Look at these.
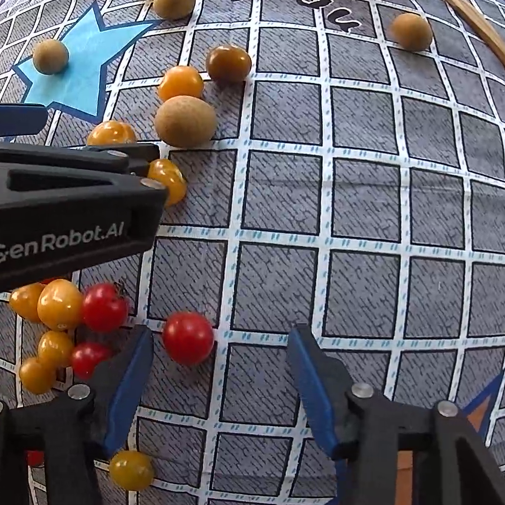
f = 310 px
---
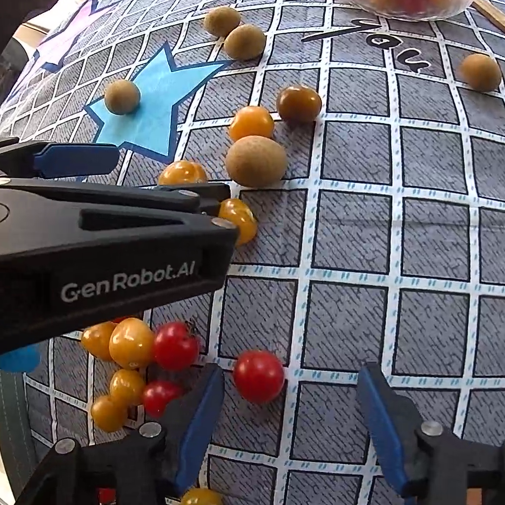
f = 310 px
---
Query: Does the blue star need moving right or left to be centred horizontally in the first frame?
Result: Right.
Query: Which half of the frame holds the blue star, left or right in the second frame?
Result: Left.
